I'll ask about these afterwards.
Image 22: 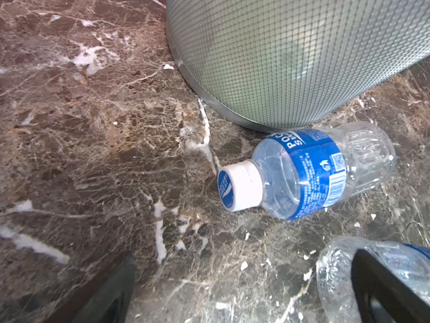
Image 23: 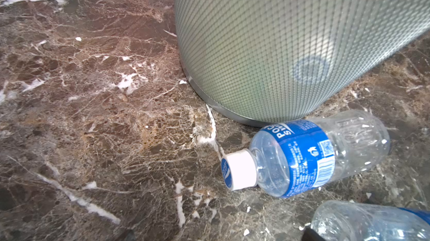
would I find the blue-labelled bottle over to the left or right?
right
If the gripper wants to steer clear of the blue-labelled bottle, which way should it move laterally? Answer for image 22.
left
